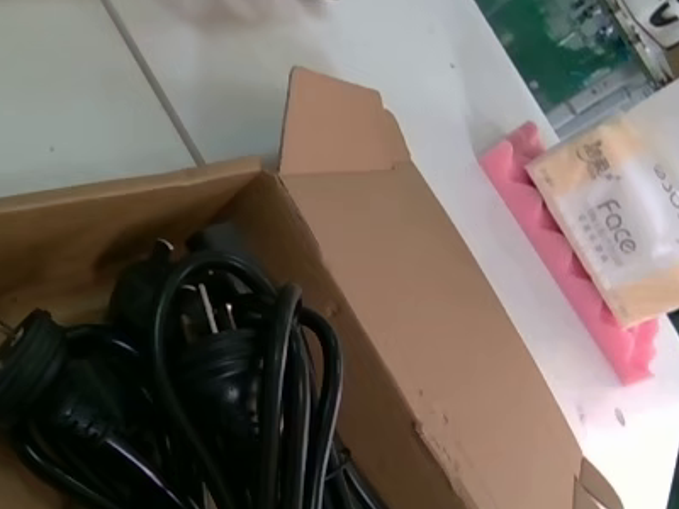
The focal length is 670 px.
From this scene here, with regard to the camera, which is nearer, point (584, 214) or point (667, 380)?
point (584, 214)

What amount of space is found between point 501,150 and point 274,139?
0.257m

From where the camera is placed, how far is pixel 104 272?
24.6cm

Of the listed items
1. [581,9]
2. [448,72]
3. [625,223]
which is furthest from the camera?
[581,9]

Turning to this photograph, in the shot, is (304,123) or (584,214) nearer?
(304,123)

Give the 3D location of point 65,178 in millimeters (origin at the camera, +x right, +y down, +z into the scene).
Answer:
(-108, -30, 258)

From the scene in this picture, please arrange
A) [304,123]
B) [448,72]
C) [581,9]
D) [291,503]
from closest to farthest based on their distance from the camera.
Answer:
[291,503]
[304,123]
[448,72]
[581,9]

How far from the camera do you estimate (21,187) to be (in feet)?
0.791

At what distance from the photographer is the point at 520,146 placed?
586mm

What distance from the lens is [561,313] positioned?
1.789 ft

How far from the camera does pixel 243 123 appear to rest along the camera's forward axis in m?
0.359

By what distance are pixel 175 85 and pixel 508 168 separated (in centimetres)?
31.9

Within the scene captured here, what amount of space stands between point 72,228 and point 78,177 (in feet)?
0.234

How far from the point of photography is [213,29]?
15.04 inches

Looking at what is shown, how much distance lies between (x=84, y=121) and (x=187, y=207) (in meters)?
0.070

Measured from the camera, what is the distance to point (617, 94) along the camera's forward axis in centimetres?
192.6

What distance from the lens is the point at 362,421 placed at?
0.273 metres

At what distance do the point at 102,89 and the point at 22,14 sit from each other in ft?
0.144

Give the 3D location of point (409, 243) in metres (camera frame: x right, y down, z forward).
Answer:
(0.038, -0.005, 0.368)

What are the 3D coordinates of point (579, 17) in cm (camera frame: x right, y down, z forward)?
(189.4, -186.9, 556.4)

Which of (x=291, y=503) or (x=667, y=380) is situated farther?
(x=667, y=380)

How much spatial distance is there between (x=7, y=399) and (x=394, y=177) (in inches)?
11.39

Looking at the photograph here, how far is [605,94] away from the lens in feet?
6.381
